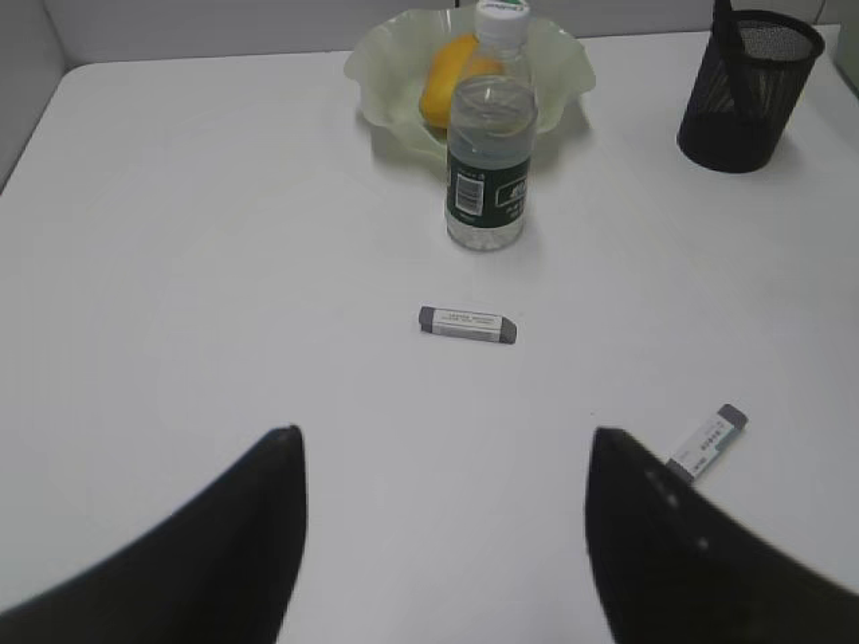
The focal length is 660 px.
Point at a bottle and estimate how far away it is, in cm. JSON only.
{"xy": [493, 106], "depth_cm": 41.1}
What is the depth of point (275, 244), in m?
0.497
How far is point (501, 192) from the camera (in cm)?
44.7
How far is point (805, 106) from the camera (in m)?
0.611
